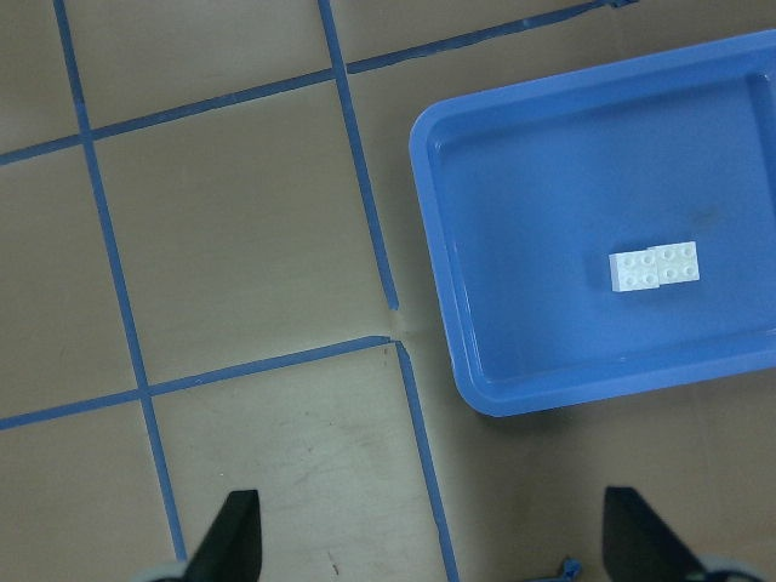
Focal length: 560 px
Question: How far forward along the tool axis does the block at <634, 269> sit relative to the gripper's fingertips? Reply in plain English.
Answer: The remaining forward travel before the fingers are even with the block at <634, 269> is 30.9 centimeters.

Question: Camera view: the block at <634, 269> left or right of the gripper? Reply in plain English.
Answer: Horizontally, the block at <634, 269> is offset from the gripper to the right.

